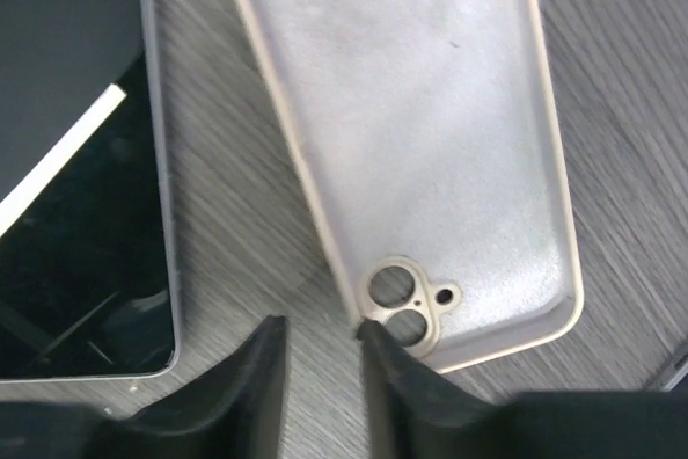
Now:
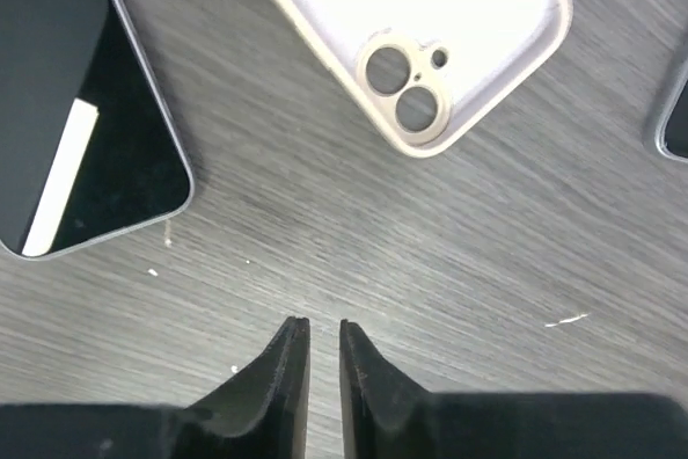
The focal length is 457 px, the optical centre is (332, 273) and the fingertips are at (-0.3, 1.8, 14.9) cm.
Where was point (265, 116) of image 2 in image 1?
[273, 306]
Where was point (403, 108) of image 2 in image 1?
[395, 321]
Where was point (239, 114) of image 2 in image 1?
[248, 296]
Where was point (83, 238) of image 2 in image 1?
[48, 374]
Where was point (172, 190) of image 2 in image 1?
[155, 352]
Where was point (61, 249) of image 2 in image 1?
[20, 378]
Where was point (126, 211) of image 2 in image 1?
[101, 361]
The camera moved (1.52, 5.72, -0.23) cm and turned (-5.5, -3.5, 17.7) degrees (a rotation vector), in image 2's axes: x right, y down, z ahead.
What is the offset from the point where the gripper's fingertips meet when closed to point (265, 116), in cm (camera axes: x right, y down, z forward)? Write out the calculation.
Same point in image 1: (273, 306)
Lens distortion: small
Without the rotation = (273, 306) rotated by (5.5, 3.5, -17.7) degrees = (307, 275)
Parallax in y = 275 - 116 = 159 px
Pixels from centre = 275 - 273 = 2 px
Depth = (focal length * move down - pixels from centre * move ahead) / parallax = (457 * 5.72 - 2 * (-0.23)) / 159 = (2614.04 - (-0.46)) / 159 = 2614.5 / 159 = 16.4 cm
Right of the camera = (x - centre x) * depth / focal length = (265 - 332) * 16.4 / 457 = -2.4 cm
Down from the camera = (y - centre y) * depth / focal length = (116 - 273) * 16.4 / 457 = -5.6 cm
Offset = (right, down, depth) - fingertips = (-2.4, -5.6, 16.4) - (-0.3, 1.8, 14.9) = (-2.1, -7.4, 1.5) cm
Between the fingers? no
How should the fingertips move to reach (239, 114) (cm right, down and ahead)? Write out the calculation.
Same point in image 1: (248, 296)
Lens distortion: small
Without the rotation = (248, 296) rotated by (5.5, 3.5, -17.7) degrees = (280, 273)
Parallax in y = 273 - 114 = 159 px
Pixels from centre = 273 - 273 = 0 px
Depth = (focal length * move down - pixels from centre * move ahead) / parallax = (457 * 5.72 - 0 * (-0.23)) / 159 = (2614.04 - 0) / 159 = 2614.04 / 159 = 16.4 cm
Right of the camera = (x - centre x) * depth / focal length = (239 - 332) * 16.4 / 457 = -3.3 cm
Down from the camera = (y - centre y) * depth / focal length = (114 - 273) * 16.4 / 457 = -5.7 cm
Offset = (right, down, depth) - fingertips = (-3.3, -5.7, 16.4) - (-0.3, 1.8, 14.9) = (-3.0, -7.5, 1.5) cm
Between the fingers? no
